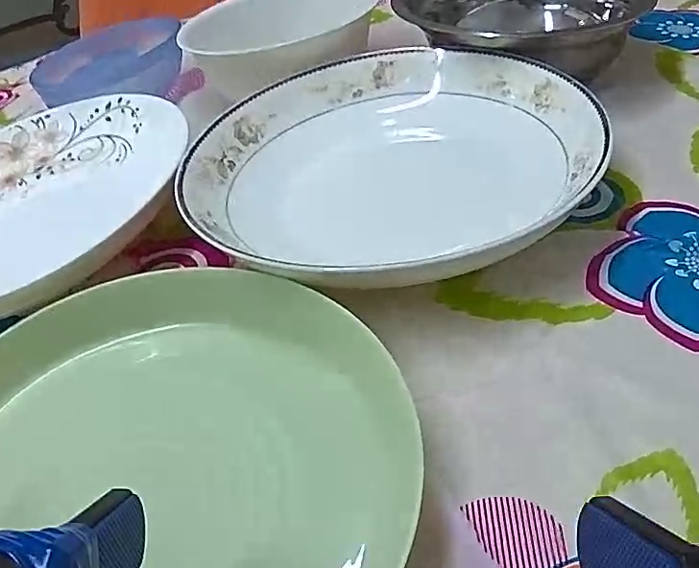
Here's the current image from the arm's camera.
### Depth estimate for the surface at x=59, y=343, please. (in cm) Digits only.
26.1

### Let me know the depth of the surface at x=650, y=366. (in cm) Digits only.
21.5

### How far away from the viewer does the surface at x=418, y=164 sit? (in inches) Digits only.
12.9

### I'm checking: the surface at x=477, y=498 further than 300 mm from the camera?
No.

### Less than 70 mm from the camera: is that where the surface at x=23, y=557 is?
No.

